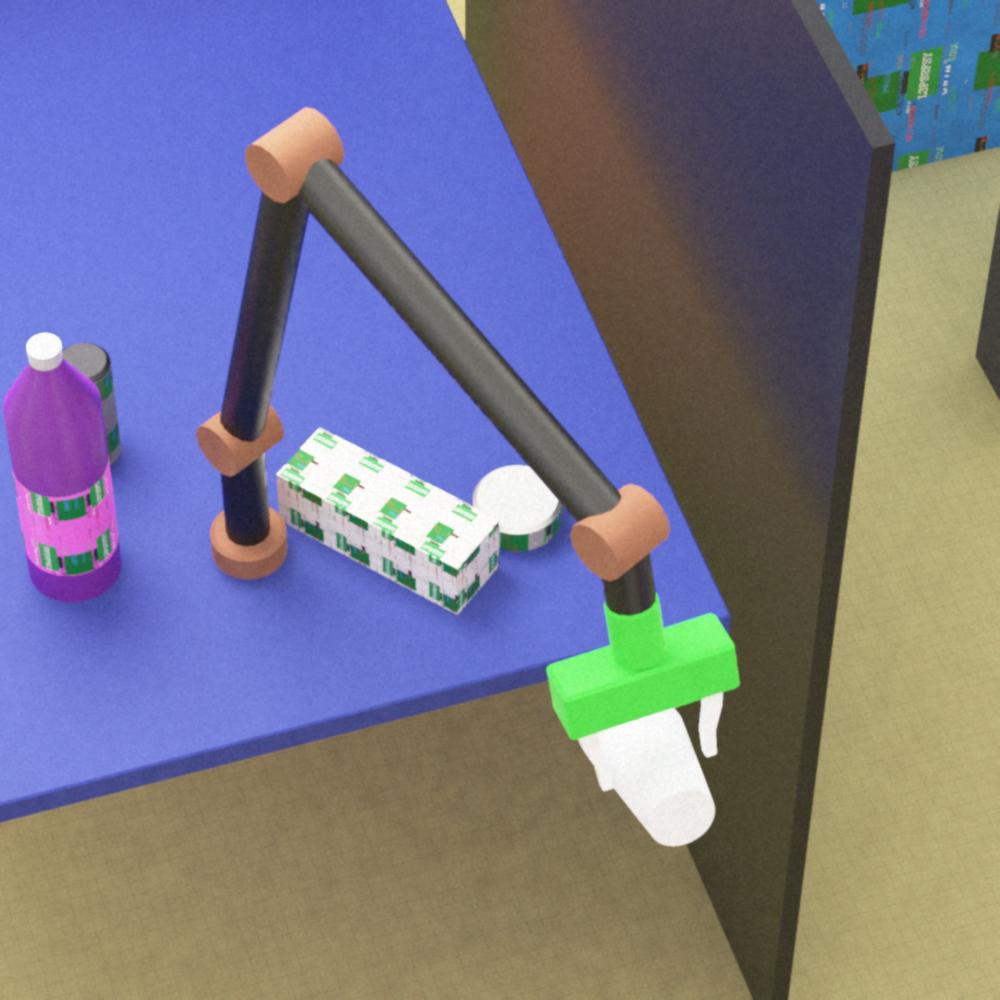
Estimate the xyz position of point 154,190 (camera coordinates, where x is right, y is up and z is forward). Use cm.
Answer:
(-35.9, 32.1, 368.4)

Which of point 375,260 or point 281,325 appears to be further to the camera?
point 281,325

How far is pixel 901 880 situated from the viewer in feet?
13.37

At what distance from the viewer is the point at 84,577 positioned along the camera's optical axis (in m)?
3.31

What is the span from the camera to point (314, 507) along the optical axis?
3.35 meters

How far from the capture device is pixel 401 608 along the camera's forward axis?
3.34 metres

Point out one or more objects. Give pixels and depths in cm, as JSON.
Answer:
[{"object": "cup", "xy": [659, 777], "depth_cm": 297.8}, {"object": "box", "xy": [388, 520], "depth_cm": 331.3}]

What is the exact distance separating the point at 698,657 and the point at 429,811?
4.101 feet

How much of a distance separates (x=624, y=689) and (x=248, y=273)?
1.567ft

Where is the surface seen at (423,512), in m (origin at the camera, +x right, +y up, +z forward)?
(-0.072, -0.012, 3.320)

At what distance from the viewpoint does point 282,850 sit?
409.8 cm

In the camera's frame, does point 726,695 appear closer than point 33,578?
No

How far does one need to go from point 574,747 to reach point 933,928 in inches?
18.75

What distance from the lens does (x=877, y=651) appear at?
14.057 ft

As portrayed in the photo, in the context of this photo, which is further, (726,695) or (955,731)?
(955,731)

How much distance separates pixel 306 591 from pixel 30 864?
2.899 feet

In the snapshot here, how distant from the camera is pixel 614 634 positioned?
2.91 metres

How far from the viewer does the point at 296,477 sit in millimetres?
3346
